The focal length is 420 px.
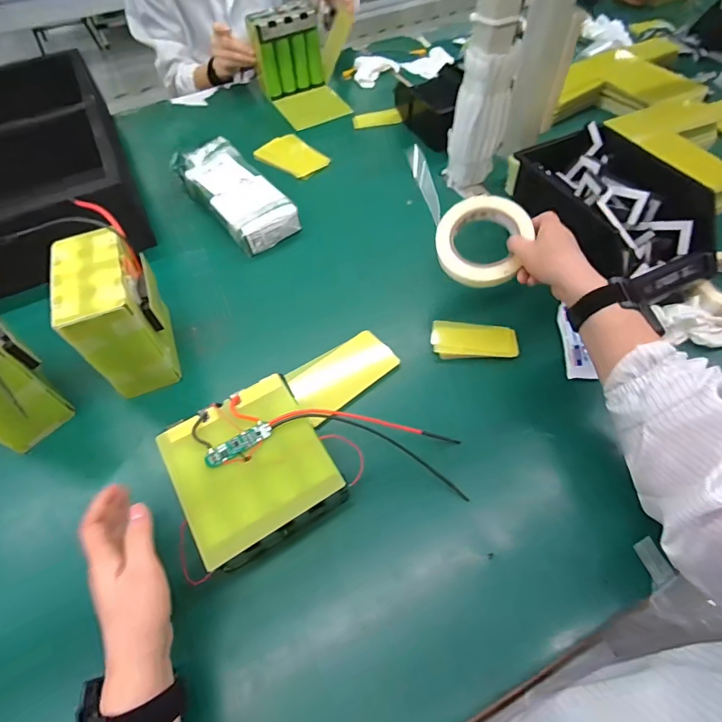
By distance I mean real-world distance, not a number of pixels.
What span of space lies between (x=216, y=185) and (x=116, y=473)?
0.470 meters

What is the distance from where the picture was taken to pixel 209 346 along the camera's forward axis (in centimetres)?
59.0

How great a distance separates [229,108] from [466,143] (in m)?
0.621

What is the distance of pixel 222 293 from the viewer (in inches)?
24.65

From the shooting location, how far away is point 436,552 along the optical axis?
0.417m

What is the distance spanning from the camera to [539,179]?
553 millimetres

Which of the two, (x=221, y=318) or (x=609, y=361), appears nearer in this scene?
(x=609, y=361)

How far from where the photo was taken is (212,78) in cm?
103.8

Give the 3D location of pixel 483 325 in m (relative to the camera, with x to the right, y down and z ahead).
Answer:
(0.158, -0.046, 0.543)

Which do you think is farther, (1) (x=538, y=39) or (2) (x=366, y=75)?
(2) (x=366, y=75)

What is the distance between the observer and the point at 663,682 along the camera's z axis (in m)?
0.262

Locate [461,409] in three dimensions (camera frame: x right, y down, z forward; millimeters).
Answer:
(117, 57, 493)

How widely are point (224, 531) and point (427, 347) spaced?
32.2 cm

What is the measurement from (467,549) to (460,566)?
1.7 centimetres

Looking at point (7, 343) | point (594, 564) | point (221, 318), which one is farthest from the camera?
point (221, 318)

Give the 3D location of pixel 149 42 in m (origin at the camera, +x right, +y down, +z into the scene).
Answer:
(-0.535, -0.808, 1.073)

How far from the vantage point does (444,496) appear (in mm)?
439

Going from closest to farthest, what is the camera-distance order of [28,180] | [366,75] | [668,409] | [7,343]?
1. [668,409]
2. [7,343]
3. [28,180]
4. [366,75]

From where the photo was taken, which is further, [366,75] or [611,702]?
[366,75]

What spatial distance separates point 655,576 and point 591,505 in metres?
0.076

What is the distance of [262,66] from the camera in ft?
2.934

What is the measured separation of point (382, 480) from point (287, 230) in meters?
0.432

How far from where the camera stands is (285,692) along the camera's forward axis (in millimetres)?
359
